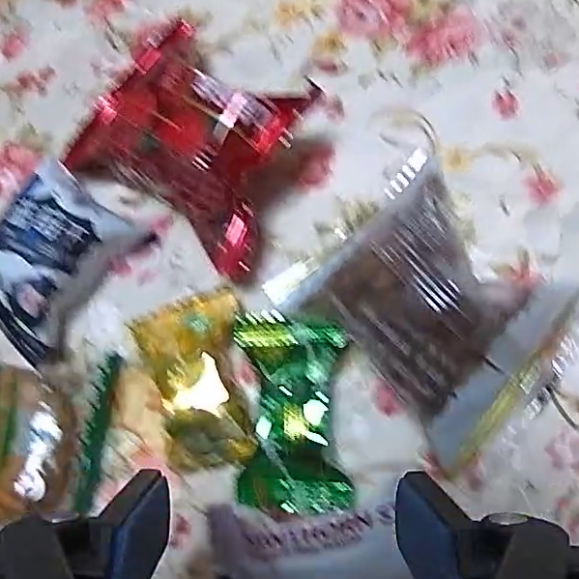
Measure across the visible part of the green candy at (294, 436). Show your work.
Real size ≈ 5.7 cm
Endpoints: (293, 319), (295, 515)
Apparent size = √((295 - 293)² + (515 - 319)²) = 196 px
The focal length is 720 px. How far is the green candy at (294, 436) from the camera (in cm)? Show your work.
Depth = focal length · real size / apparent size = 720 · 5.7 / 196 = 20.9 cm
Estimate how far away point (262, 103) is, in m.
0.21
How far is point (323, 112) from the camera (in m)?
0.24
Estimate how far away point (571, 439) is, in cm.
19.6
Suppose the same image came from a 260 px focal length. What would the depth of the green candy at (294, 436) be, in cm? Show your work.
Depth = focal length · real size / apparent size = 260 · 5.7 / 196 = 7.6 cm
